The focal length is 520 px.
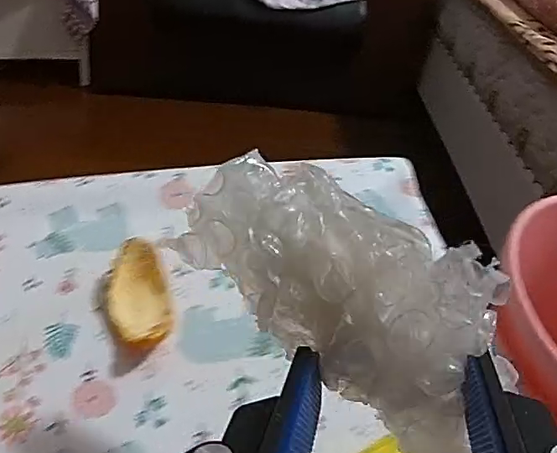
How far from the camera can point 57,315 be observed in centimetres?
26.6

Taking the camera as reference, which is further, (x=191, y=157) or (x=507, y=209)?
(x=191, y=157)

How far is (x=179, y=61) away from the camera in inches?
52.16

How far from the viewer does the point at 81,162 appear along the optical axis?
118.4 centimetres

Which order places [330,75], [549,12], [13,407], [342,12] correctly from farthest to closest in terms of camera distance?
1. [330,75]
2. [342,12]
3. [549,12]
4. [13,407]

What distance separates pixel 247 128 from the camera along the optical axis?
133.6cm

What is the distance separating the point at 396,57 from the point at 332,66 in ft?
0.57

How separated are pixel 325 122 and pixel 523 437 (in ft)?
4.46

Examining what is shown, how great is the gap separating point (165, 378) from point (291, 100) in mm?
1223

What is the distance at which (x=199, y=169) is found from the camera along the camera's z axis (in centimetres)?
35.3

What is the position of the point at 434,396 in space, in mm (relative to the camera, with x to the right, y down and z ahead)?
(35, 40, 111)

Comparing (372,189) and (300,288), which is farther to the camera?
(372,189)

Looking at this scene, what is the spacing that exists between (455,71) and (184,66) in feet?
2.32

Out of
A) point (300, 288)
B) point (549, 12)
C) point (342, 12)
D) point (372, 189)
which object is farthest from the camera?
point (342, 12)

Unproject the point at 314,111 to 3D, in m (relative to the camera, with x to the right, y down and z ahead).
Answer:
(0.094, -0.321, 1.420)

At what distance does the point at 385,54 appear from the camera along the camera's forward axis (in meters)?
1.30

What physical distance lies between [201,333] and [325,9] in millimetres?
1112

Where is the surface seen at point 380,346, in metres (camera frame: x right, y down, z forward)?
(0.021, 0.026, 0.108)

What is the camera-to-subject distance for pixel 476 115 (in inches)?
40.01

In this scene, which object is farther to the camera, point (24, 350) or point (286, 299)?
point (24, 350)

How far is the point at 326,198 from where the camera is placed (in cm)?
12.4

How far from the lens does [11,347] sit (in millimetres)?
246

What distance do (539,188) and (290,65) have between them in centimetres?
77.1
